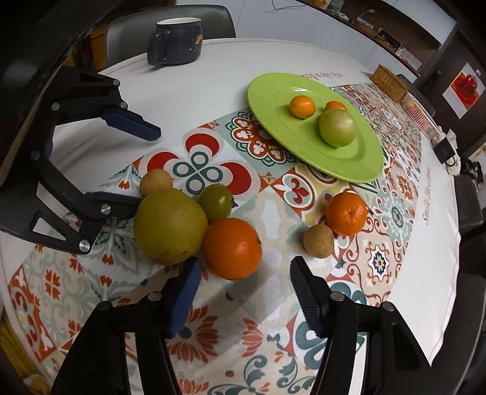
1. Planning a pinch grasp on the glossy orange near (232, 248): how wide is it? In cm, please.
The width of the glossy orange near (232, 248) is 3.7 centimetres.
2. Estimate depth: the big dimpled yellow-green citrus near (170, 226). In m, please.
The big dimpled yellow-green citrus near (170, 226) is at a depth of 0.097 metres.
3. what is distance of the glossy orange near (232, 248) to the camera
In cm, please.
In camera coordinates, the glossy orange near (232, 248) has a depth of 10.7 centimetres.
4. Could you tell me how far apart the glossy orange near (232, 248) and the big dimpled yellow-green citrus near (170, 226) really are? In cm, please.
The glossy orange near (232, 248) and the big dimpled yellow-green citrus near (170, 226) sit about 3.8 centimetres from each other.
